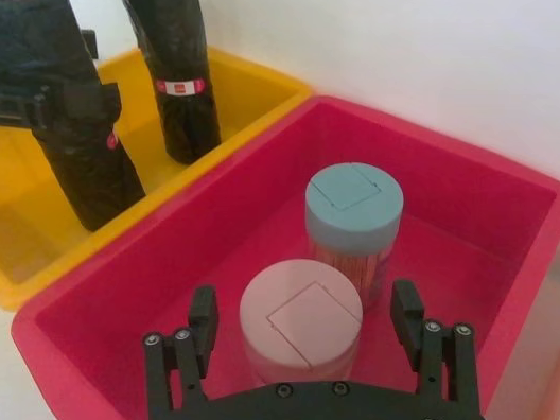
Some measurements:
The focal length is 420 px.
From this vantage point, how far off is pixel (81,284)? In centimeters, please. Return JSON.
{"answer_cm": 19.1}
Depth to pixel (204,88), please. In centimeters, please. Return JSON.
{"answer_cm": 30.2}
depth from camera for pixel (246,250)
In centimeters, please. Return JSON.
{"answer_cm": 28.1}
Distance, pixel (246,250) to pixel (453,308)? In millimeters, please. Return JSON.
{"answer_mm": 133}
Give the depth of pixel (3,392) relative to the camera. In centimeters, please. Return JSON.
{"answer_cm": 23.3}
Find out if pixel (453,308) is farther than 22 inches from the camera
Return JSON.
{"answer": false}
